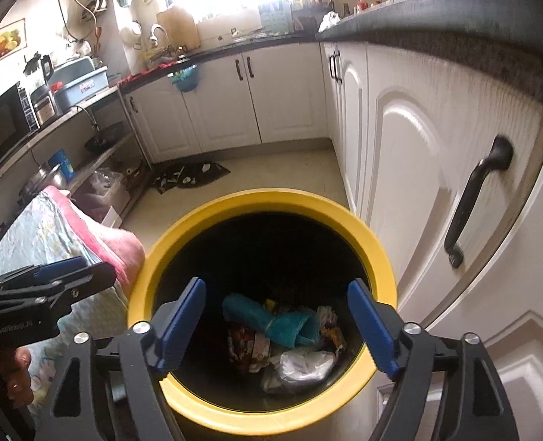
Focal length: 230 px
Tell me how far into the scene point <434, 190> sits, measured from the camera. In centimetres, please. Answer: About 19.6 centimetres from the camera.
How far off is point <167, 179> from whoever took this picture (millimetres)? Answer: The depth is 1434 millimetres.
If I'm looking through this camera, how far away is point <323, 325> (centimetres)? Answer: I'd say 31.1 centimetres.
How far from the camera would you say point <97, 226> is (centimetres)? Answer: 26.8 centimetres.
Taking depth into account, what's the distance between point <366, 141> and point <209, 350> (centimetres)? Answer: About 51.6 centimetres apart.
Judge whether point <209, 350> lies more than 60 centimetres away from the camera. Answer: no
